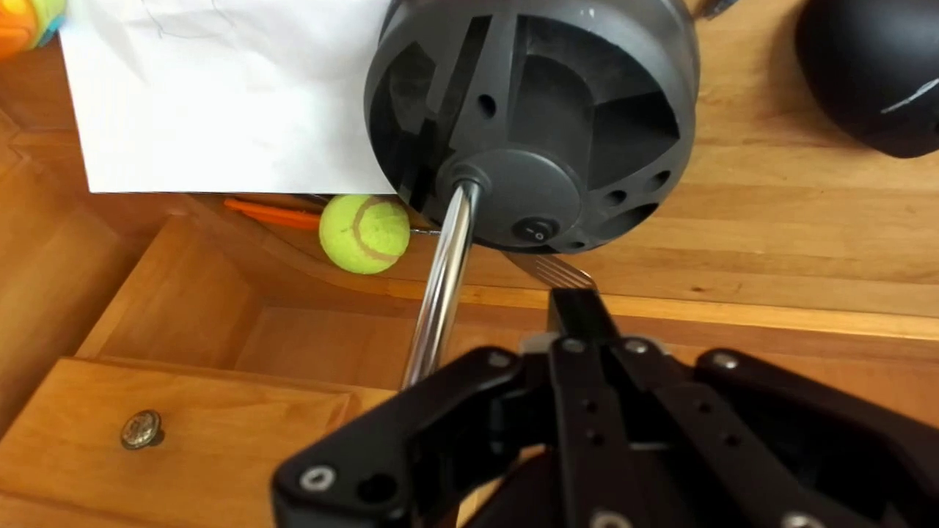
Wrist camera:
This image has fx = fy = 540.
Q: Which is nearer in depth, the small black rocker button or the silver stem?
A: The silver stem
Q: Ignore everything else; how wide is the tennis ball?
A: Roughly 6.3cm
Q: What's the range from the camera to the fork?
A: Roughly 40.6cm
